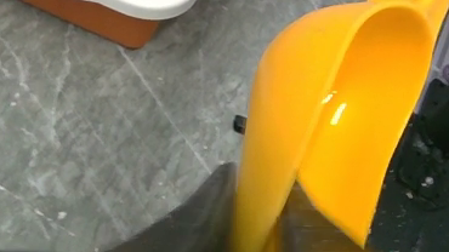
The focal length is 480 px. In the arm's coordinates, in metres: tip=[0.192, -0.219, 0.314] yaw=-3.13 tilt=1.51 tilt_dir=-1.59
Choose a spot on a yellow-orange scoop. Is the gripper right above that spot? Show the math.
Yellow-orange scoop: pixel (380, 51)
Spot straight below the gripper: (256, 178)
Gap right in the image: about 0.034 m
Gap up in the image: about 0.043 m
Image right, in the arm's axes = (cos(yaw), sin(yaw)) = (cos(-3.13), sin(-3.13)) = (-1.000, -0.012)
Image up, in the arm's axes = (-sin(yaw), cos(yaw)) = (0.012, -1.000)
Move = gap right * image right + gap up * image up = 0.034 * (-1.000, -0.012) + 0.043 * (0.012, -1.000) = (-0.033, -0.043) m
Target = tip + move = (0.192, -0.219) + (-0.033, -0.043) = (0.159, -0.262) m
Distance to move = sqrt((-0.033)^2 + (-0.043)^2) = 0.054 m
Lined up (within 0.02 m)? 0.054 >= 0.02, so no
